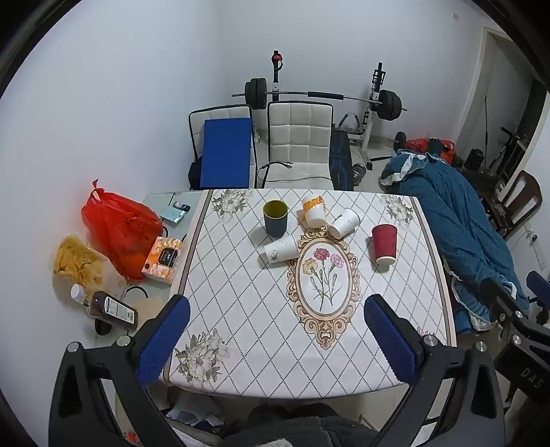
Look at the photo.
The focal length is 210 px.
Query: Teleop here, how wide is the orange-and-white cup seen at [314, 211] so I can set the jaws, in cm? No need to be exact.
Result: 7cm.
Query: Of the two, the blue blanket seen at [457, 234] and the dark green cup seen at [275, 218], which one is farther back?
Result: The blue blanket.
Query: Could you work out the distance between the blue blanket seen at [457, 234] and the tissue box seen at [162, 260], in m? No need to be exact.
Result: 1.63m.
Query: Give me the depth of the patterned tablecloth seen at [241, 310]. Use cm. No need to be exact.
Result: 54cm.
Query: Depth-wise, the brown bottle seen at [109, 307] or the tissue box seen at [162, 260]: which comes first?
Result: The brown bottle.
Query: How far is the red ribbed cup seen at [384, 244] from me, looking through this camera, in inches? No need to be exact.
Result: 22in.
